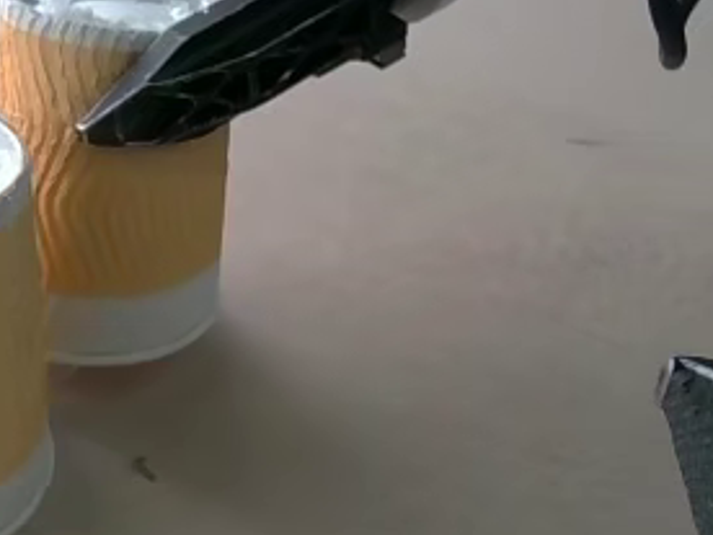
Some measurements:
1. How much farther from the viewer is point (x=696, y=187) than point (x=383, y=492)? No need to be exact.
0.19 meters
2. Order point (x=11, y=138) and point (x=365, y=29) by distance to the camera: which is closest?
Point (x=11, y=138)
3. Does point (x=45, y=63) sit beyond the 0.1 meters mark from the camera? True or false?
True
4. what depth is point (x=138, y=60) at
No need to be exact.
0.23 meters
